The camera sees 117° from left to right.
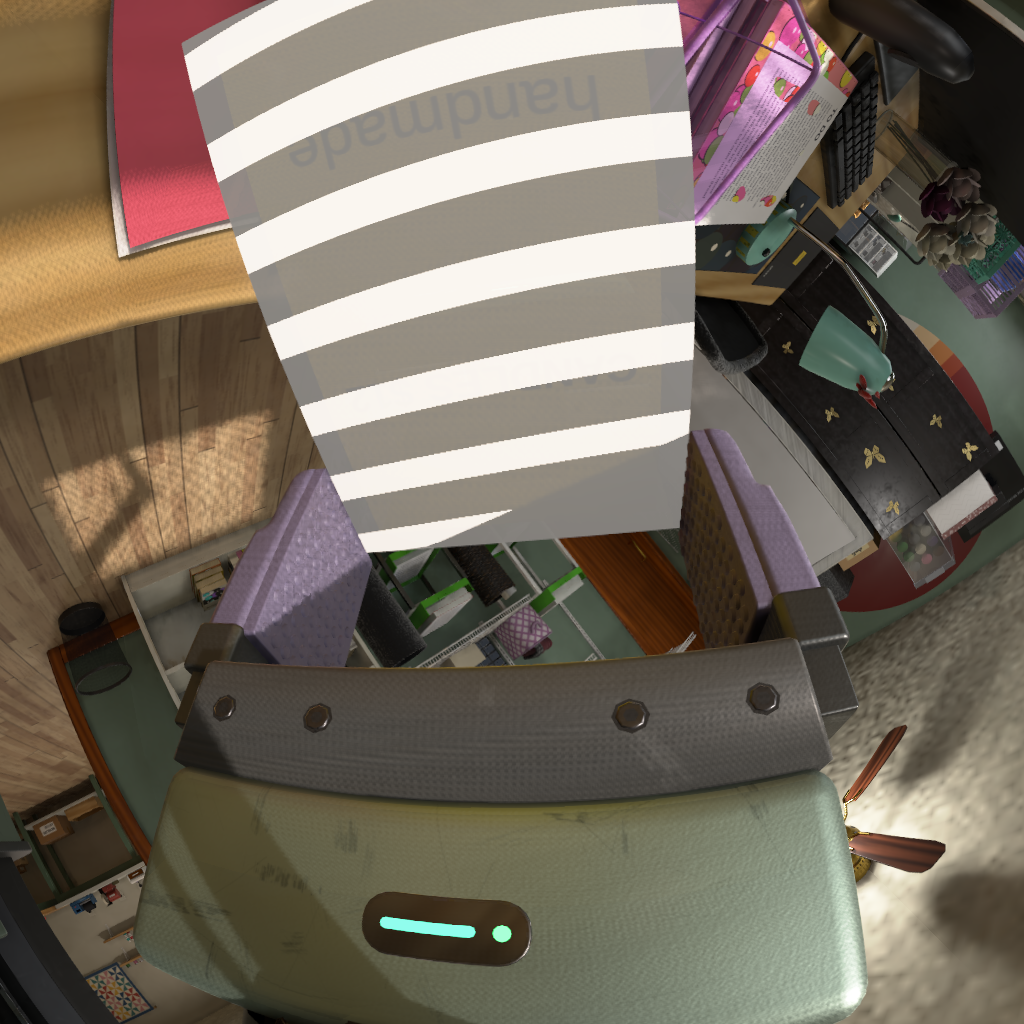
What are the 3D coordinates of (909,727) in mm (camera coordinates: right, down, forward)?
(1750, 949, 1586)

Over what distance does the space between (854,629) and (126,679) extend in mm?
3938

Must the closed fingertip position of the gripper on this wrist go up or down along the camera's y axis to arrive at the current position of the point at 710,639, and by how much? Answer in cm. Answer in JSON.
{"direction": "down", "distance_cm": 3.1}

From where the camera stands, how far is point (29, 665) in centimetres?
136.3

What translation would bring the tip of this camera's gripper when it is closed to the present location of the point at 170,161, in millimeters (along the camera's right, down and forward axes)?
(-145, -147, 11)

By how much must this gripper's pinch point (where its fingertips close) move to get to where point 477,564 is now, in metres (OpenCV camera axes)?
(-0.156, 0.239, 2.131)

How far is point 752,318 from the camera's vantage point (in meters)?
2.186

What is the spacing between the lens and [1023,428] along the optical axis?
1647mm

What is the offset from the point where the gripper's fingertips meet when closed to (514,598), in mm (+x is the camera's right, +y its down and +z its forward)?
(14, 479, 2615)

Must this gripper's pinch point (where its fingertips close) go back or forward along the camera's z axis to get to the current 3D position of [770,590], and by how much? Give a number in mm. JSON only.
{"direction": "back", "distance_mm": 55}

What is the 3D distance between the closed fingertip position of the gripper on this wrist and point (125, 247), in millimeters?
220

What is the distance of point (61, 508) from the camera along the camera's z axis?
3.421 feet

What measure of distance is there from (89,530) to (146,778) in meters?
1.001

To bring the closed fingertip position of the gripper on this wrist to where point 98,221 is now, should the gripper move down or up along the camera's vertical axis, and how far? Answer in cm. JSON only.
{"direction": "up", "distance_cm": 12.9}

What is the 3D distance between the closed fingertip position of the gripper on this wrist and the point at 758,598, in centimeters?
7.1

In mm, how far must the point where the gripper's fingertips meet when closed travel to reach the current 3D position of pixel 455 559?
2209

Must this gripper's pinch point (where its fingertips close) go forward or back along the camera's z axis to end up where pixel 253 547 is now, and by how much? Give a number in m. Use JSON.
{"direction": "back", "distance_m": 0.027}

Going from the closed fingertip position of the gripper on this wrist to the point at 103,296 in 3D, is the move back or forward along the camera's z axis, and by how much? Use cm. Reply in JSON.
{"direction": "forward", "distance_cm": 4.6}

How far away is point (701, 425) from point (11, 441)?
2876 mm

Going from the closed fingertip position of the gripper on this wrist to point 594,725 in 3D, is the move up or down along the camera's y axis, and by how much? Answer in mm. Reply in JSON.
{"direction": "down", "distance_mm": 29}
